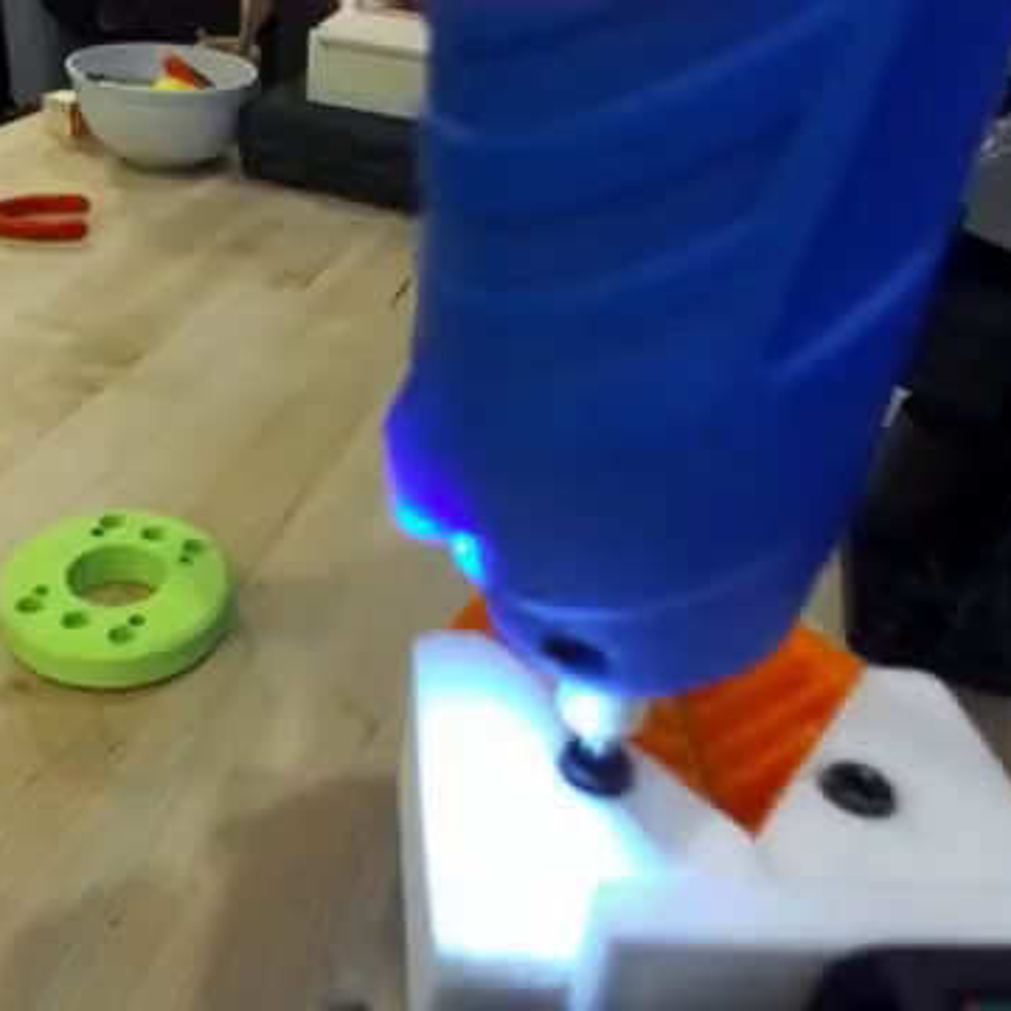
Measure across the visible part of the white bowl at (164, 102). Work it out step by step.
True span ≈ 12.6 cm
Opposite edges: (80, 105), (242, 105)
Span in pixels = 242 − 80 = 162 px
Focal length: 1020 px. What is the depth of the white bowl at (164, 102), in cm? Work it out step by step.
Distance = focal length × true span / span in pixels = 1020 × 12.6 / 162 = 79.3 cm
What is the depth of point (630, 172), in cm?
9.0
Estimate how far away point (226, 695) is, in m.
0.378
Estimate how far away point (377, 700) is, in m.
0.382
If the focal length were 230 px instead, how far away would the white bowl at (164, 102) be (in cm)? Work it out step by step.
Distance = focal length × true span / span in pixels = 230 × 12.6 / 162 = 17.9 cm
